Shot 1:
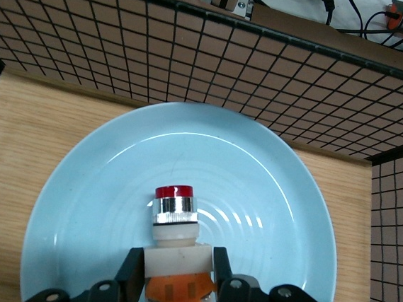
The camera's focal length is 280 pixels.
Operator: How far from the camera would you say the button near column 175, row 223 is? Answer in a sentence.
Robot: The button near column 175, row 223 has a depth from the camera of 15.5 centimeters.
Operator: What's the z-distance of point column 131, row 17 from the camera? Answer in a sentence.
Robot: The photo places point column 131, row 17 at a depth of 40.3 centimeters.
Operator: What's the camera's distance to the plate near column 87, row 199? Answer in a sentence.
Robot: Along the camera's viewing axis, the plate near column 87, row 199 is 16.8 centimeters out.
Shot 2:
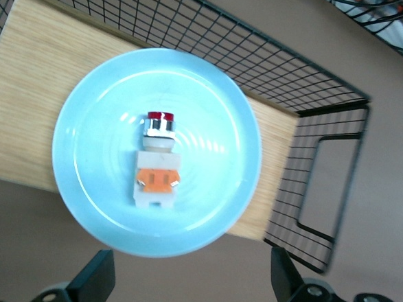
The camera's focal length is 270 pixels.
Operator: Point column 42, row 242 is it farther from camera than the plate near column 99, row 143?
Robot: yes
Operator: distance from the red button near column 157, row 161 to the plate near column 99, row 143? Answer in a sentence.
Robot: From the red button near column 157, row 161 to the plate near column 99, row 143 it is 5.2 centimeters.
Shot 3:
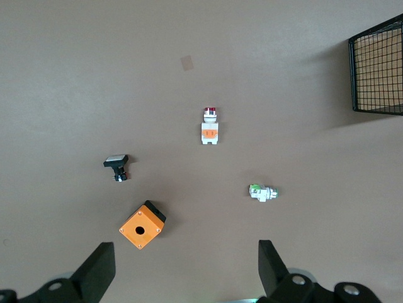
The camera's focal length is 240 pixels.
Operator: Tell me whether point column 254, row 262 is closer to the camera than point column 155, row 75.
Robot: no
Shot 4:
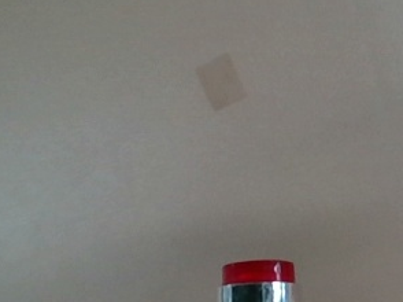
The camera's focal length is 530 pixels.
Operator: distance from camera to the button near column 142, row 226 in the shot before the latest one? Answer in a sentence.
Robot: Looking through the camera, the button near column 142, row 226 in the shot before the latest one is about 57.3 centimeters away.
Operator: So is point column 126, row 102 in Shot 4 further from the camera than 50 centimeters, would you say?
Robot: no
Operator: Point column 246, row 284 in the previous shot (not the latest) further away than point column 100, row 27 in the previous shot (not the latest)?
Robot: yes
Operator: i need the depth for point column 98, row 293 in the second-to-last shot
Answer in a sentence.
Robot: From the lens, point column 98, row 293 in the second-to-last shot is about 12.5 centimeters away.
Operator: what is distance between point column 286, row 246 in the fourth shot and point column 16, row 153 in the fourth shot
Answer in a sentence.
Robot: Measured point to point, point column 286, row 246 in the fourth shot and point column 16, row 153 in the fourth shot are 19.0 centimeters apart.
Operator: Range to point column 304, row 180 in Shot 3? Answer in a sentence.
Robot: The depth of point column 304, row 180 in Shot 3 is 59.4 centimeters.
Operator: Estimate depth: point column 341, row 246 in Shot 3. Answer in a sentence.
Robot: In camera coordinates, point column 341, row 246 in Shot 3 has a depth of 63.2 centimeters.
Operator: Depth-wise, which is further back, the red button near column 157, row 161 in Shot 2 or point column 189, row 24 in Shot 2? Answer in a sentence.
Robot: Of the red button near column 157, row 161 in Shot 2 and point column 189, row 24 in Shot 2, the camera is farther from point column 189, row 24 in Shot 2.
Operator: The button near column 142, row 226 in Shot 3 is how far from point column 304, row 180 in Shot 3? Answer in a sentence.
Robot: The distance of point column 304, row 180 in Shot 3 from the button near column 142, row 226 in Shot 3 is about 40.6 centimeters.
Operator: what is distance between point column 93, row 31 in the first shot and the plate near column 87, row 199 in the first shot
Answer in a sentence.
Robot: The distance of point column 93, row 31 in the first shot from the plate near column 87, row 199 in the first shot is about 30.6 centimeters.
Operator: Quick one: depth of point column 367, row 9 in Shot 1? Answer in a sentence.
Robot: From the lens, point column 367, row 9 in Shot 1 is about 50.7 centimeters away.
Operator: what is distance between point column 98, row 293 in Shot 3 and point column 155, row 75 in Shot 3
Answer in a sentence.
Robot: The 3D distance between point column 98, row 293 in Shot 3 and point column 155, row 75 in Shot 3 comes to 49.6 centimeters.
